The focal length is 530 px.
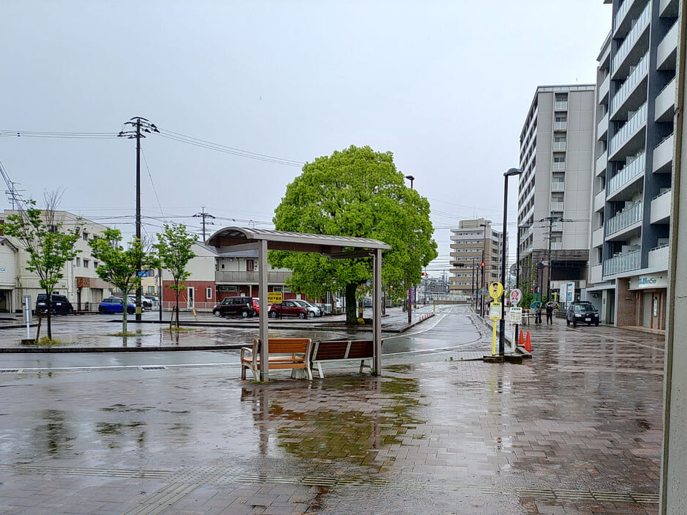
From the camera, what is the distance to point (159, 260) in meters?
25.1

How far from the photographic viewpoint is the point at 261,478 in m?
4.99

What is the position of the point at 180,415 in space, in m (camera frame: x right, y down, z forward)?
(-2.32, 2.25, 7.72)

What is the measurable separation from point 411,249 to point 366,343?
1827cm

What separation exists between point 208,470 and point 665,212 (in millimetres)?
29223

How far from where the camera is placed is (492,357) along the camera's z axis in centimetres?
1430

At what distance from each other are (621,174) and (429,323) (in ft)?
54.3

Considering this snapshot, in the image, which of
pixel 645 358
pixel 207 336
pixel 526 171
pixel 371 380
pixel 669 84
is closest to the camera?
pixel 371 380

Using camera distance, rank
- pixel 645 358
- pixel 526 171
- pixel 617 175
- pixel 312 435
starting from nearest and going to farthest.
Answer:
pixel 312 435
pixel 645 358
pixel 617 175
pixel 526 171

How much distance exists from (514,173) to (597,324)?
22.7 metres

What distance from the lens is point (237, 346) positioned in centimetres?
1865

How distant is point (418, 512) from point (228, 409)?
179 inches

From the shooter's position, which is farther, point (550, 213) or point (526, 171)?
point (526, 171)

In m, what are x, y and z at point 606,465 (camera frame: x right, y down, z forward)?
(2.67, 2.11, 5.29)

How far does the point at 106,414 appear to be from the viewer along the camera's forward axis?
782 centimetres

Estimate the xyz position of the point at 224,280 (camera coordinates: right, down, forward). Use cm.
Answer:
(-1238, 235, 5612)

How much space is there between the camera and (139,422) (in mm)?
7315

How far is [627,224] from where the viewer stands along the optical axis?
111 ft

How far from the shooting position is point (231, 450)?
5913 millimetres

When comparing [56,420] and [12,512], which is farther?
[56,420]

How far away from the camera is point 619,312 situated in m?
36.2

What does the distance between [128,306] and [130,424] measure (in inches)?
1902

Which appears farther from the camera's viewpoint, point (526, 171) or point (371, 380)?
point (526, 171)
